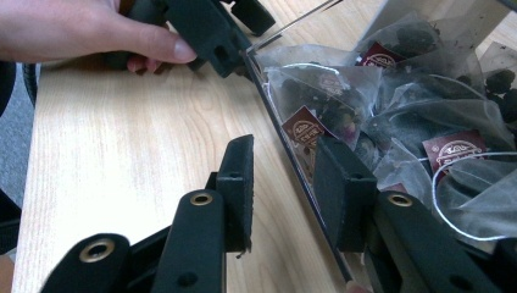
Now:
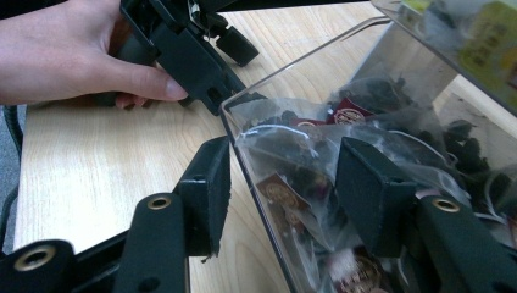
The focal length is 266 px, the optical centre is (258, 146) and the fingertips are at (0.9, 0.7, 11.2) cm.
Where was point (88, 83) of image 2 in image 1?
[96, 39]
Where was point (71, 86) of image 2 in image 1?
[79, 41]
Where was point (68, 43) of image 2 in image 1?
out of view
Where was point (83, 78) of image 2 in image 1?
[91, 34]
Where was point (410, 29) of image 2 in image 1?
out of view
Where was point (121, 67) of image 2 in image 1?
[129, 25]
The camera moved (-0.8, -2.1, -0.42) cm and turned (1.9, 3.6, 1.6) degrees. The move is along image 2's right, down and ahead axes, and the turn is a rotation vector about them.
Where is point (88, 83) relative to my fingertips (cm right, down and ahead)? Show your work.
Same point in image 1: (96, 39)
Lens distortion: small
Without the rotation = (96, 39) rotated by (-1.9, -3.6, -1.6) degrees = (71, 50)
Shift in y = 50 − 83 = -33 px
Pixels from centre = 50 − 146 = -96 px
Depth = (focal length × move down − pixels from centre × move ahead) ÷ shift = (266 × (-2.1) − (-96) × (-0.42)) ÷ (-33) = (-558.6 − 40.32) ÷ (-33) = -598.92 ÷ (-33) = 18.1 cm
Right of the camera = (x − centre x) × depth ÷ focal length = (88 − 258) × 18.1 ÷ 266 = -11.6 cm
Down from the camera = (y − centre y) × depth ÷ focal length = (83 − 146) × 18.1 ÷ 266 = -4.3 cm
From the fingertips = (right, down, depth) − fingertips = (-11.6, -4.3, 18.1) − (0.9, 0.7, 11.2) = (-12.5, -5.0, 6.9) cm
Between the fingers? no
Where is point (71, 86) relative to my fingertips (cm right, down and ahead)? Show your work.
Same point in image 1: (79, 41)
Lens distortion: small
Without the rotation = (79, 41) rotated by (-1.9, -3.6, -1.6) degrees = (53, 52)
Shift in y = 52 − 86 = -34 px
Pixels from centre = 52 − 146 = -94 px
Depth = (focal length × move down − pixels from centre × move ahead) ÷ shift = (266 × (-2.1) − (-94) × (-0.42)) ÷ (-34) = (-558.6 − 39.48) ÷ (-34) = -598.08 ÷ (-34) = 17.6 cm
Right of the camera = (x − centre x) × depth ÷ focal length = (71 − 258) × 17.6 ÷ 266 = -12.4 cm
Down from the camera = (y − centre y) × depth ÷ focal length = (86 − 146) × 17.6 ÷ 266 = -4.0 cm
From the fingertips = (right, down, depth) − fingertips = (-12.4, -4.0, 17.6) − (0.9, 0.7, 11.2) = (-13.3, -4.7, 6.4) cm
Between the fingers? no
